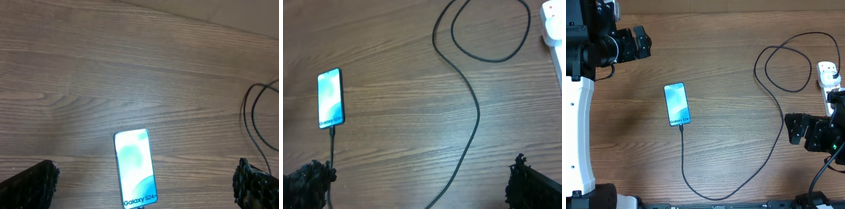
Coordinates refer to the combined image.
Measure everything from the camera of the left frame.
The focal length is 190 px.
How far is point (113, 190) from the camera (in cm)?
38.9
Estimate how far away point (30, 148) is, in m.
0.36
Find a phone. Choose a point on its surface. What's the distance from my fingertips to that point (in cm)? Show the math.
Where the fingertips would meet: pixel (146, 171), depth ≈ 9.5 cm
Phone: pixel (135, 168), depth ≈ 40.3 cm
Forward = object depth - fingertip depth = 40.3 - 9.5 = 30.8 cm
Right of the fingertips ≈ -2.5 cm
Down from the fingertips ≈ 10.3 cm
Total distance = sqrt(forward^2 + right^2 + down^2) = sqrt(30.8^2 + (-2.5)^2 + 10.3^2) = 32.6 cm
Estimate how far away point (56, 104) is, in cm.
38.7
